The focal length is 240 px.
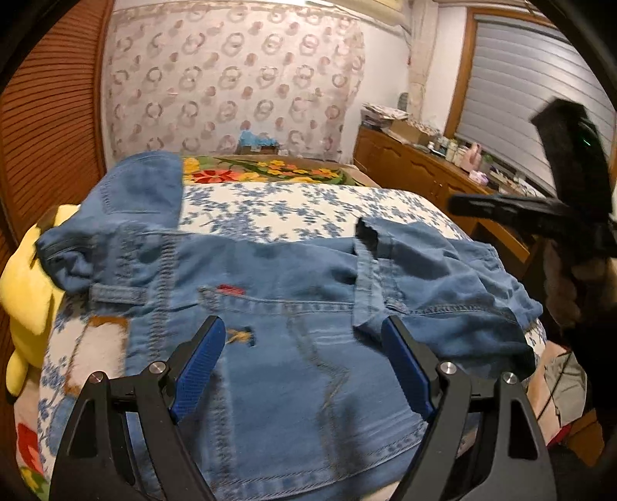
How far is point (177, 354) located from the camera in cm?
7.9

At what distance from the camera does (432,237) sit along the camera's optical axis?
287 mm

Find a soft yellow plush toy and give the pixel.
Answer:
(27,293)

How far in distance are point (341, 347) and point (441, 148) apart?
202.3 cm

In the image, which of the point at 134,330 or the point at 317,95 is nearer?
the point at 134,330

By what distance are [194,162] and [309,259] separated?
3.995ft

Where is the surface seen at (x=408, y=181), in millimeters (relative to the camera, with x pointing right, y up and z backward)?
(816, 602, -1640)

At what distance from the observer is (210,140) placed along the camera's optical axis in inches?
67.86

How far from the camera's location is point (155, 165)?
29.4 cm

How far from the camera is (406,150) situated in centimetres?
158.6

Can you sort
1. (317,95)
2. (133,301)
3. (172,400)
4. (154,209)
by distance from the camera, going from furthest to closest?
(317,95) > (154,209) > (133,301) > (172,400)

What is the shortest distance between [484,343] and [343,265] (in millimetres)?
159

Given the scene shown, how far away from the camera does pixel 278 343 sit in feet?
0.539

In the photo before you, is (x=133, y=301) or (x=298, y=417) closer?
(x=298, y=417)

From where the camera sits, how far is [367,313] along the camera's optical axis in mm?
199

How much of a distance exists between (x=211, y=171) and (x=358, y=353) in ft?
3.805

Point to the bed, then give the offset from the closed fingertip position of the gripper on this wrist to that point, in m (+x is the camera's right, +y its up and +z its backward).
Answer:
(293, 208), offset (-0.012, 0.113, -0.229)

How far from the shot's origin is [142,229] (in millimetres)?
169

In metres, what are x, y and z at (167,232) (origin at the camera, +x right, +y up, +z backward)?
(-0.115, 0.023, -0.182)
